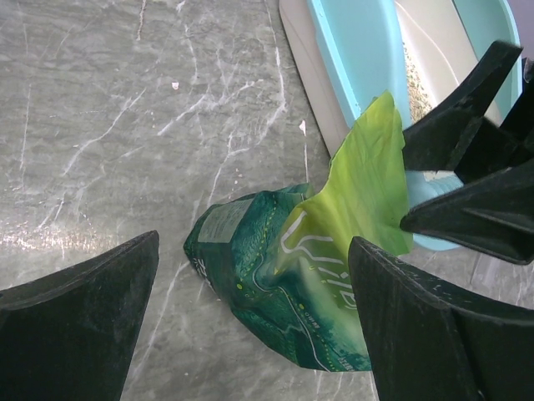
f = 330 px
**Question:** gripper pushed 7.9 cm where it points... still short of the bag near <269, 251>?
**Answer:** No

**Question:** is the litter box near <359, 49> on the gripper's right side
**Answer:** Yes

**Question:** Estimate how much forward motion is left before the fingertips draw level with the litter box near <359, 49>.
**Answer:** The litter box near <359, 49>: 11.1 in.

